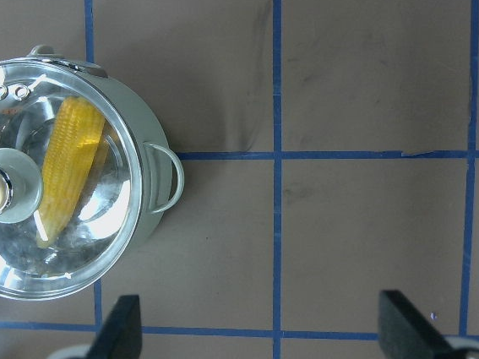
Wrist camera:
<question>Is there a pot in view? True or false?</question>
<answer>True.</answer>
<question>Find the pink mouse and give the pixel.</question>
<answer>No pink mouse in view, so I can't say.</answer>
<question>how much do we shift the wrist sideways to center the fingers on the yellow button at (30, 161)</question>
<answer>The camera can't see the yellow button from here.</answer>
